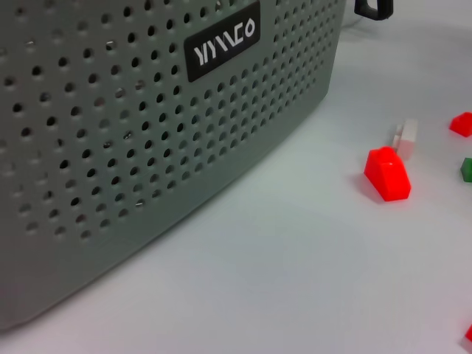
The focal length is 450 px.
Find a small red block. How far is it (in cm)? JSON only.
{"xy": [461, 125], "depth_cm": 35.0}
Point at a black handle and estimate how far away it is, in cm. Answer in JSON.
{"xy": [379, 14], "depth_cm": 48.0}
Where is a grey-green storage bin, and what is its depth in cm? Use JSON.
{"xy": [125, 129], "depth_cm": 20.0}
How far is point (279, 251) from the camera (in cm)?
25.7
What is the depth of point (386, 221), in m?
0.277
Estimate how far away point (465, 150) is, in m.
0.337
